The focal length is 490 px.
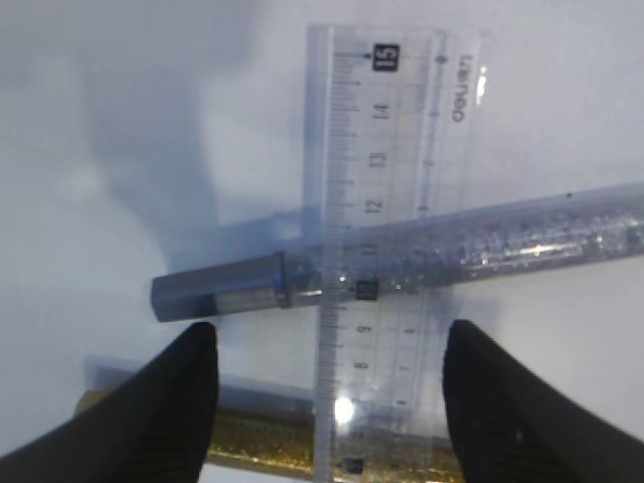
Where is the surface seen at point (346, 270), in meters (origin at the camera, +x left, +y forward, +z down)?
(-0.006, 0.114, 0.010)

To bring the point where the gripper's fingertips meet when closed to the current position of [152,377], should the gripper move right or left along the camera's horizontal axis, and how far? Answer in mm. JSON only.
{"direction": "left", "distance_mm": 33}

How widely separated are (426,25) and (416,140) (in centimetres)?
2.3

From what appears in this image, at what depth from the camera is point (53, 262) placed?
0.125 meters

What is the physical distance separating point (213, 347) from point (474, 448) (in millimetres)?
59

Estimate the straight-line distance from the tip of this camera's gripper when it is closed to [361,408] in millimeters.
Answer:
23

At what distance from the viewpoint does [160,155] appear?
116 millimetres

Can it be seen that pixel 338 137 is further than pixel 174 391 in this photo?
Yes

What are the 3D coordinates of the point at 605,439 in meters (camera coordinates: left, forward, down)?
(-0.041, 0.072, 0.031)

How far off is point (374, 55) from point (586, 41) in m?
0.045

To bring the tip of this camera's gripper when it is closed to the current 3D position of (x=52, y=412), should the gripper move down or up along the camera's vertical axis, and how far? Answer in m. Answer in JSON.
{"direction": "down", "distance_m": 0.021}

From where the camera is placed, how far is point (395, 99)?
10.6cm

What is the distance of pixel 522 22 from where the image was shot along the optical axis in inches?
4.11

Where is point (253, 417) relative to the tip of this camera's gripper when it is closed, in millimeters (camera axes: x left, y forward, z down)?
(21, 15, 21)

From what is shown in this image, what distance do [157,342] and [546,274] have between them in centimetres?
10.2

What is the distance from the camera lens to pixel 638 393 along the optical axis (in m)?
0.134

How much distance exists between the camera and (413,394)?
0.445ft

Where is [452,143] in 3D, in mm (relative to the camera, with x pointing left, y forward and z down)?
(-29, 112, -18)

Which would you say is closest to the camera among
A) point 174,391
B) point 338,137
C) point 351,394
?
point 174,391

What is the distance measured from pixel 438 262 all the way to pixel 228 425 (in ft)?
0.231

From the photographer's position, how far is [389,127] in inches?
4.26

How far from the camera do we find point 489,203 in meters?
0.116

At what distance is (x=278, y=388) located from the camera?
0.137 metres

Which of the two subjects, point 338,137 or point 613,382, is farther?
point 613,382

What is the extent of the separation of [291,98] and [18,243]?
0.077 m

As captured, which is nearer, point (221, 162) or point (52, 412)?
point (221, 162)

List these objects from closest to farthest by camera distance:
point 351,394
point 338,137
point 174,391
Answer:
point 174,391 < point 338,137 < point 351,394
